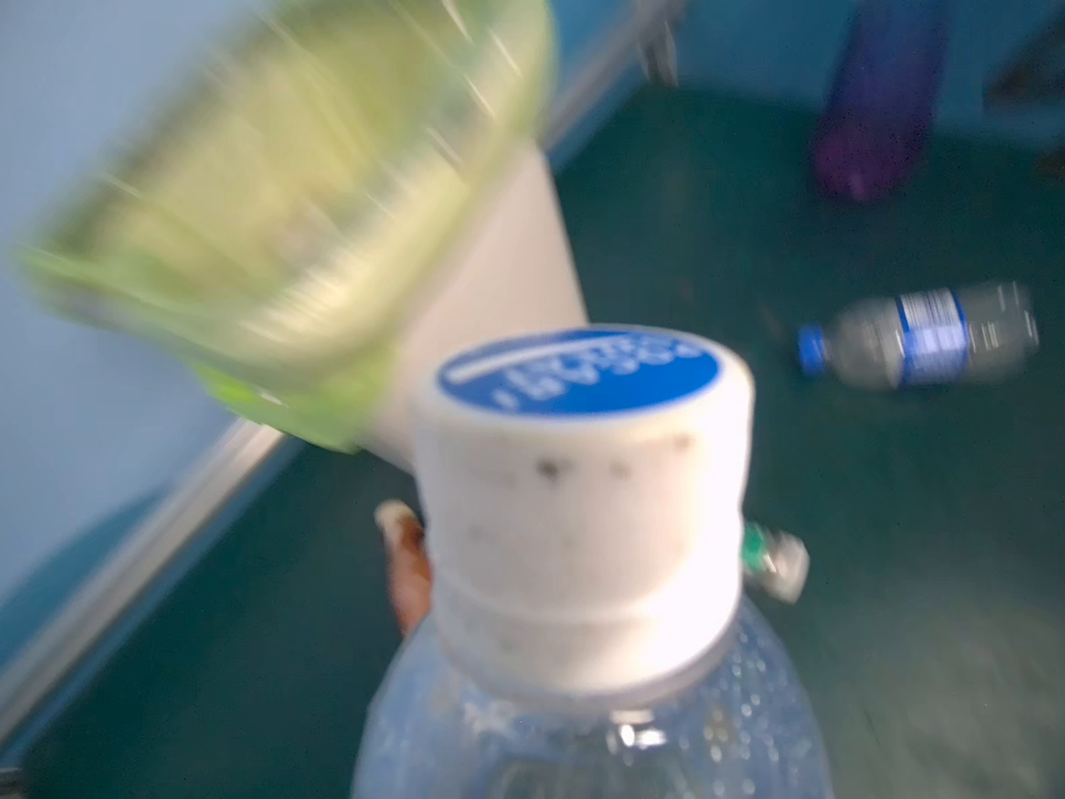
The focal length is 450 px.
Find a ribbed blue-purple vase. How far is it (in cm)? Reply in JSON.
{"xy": [877, 120], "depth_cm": 41.5}
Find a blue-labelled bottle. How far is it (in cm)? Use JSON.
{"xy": [930, 337], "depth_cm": 34.5}
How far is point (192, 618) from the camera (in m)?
0.461
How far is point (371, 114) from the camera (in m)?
0.324
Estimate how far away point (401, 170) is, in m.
0.187
